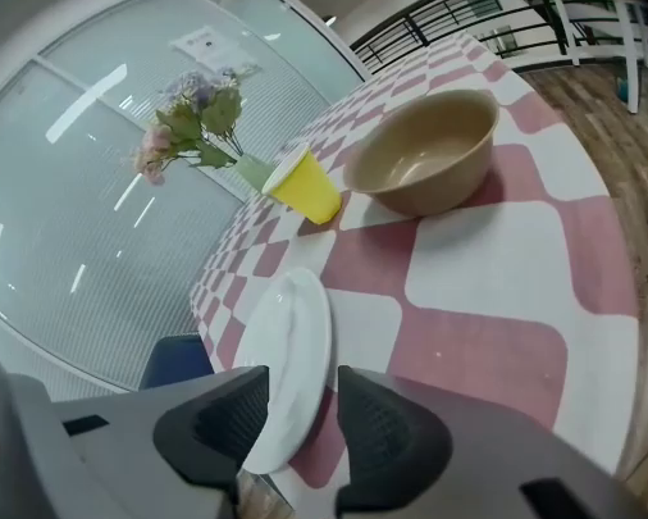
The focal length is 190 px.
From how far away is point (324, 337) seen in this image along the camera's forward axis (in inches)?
5.48

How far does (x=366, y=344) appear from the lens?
122mm

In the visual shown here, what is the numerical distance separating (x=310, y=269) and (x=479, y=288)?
0.155m

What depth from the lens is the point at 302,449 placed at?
9.9 centimetres

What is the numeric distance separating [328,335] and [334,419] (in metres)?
0.059

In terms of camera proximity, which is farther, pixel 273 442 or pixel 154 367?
pixel 154 367

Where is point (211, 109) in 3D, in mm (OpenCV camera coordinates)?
(-189, -271, 267)

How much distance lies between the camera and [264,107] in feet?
3.288

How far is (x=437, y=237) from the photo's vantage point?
12.9 cm

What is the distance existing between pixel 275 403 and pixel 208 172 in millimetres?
1022

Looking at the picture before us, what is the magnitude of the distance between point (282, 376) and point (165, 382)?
0.561 meters

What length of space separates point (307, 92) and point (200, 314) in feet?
5.243

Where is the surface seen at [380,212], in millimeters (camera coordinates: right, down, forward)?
(55, -45, 184)

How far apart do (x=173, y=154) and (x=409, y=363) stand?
46.2cm

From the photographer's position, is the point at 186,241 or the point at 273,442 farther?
the point at 186,241

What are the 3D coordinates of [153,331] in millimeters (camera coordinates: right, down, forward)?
(-764, 317, 651)

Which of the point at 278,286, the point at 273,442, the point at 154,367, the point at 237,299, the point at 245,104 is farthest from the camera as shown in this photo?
the point at 245,104

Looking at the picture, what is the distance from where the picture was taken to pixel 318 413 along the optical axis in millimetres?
111

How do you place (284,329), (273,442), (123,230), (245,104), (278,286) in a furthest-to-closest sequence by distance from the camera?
(245,104), (123,230), (278,286), (284,329), (273,442)

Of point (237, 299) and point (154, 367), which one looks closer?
point (237, 299)

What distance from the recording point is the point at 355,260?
172mm

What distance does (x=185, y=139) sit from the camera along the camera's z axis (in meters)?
0.280

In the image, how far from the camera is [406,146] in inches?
6.78
